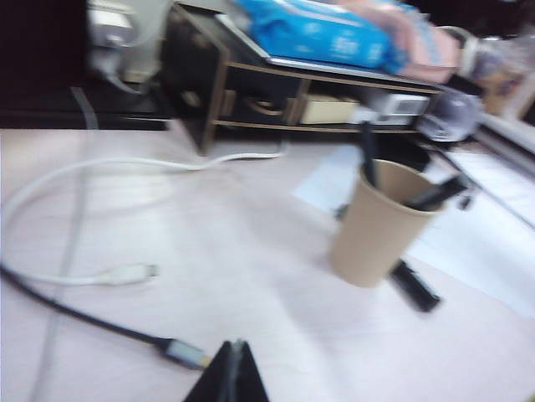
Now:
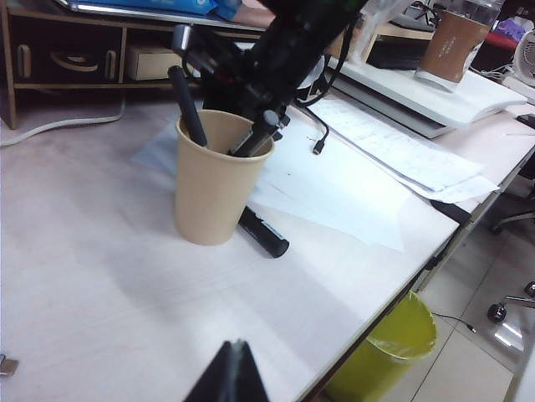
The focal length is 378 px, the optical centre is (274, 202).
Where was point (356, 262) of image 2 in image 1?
[510, 335]
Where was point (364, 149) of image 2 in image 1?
[515, 212]
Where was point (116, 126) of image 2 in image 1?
[278, 162]
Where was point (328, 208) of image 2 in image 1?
[478, 271]
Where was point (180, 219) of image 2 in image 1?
[339, 257]
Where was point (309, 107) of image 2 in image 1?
[452, 160]
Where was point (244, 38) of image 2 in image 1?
[403, 91]
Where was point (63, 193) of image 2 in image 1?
[241, 216]
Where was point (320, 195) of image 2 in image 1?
[468, 255]
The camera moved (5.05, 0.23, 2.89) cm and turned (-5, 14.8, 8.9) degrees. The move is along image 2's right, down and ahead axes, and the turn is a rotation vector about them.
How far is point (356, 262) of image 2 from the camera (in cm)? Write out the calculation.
Match in image 1: (510, 335)
Lens distortion: small
With the camera's turn undone = (510, 335) rotated by (5, -14.8, -8.9) degrees = (400, 260)
Disparity in x = 400 − 356 = 44 px
Pixels from centre = 400 − 274 = 126 px
Depth = (focal length × move right − pixels from centre × move ahead) / disparity = (378 × 5.05 − 126 × 2.89) / 44 = (1908.9 − 364.14) / 44 = 1544.76 / 44 = 35.1 cm
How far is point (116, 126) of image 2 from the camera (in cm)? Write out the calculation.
Match in image 1: (278, 162)
Lens distortion: small
With the camera's turn undone = (278, 162) rotated by (5, -14.8, -8.9) degrees = (169, 134)
Disparity in x = 169 − 116 = 53 px
Pixels from centre = 169 − 274 = -105 px
Depth = (focal length × move right − pixels from centre × move ahead) / disparity = (378 × 5.05 − (-105) × 2.89) / 53 = (1908.9 − (-303.45)) / 53 = 2212.35 / 53 = 41.7 cm
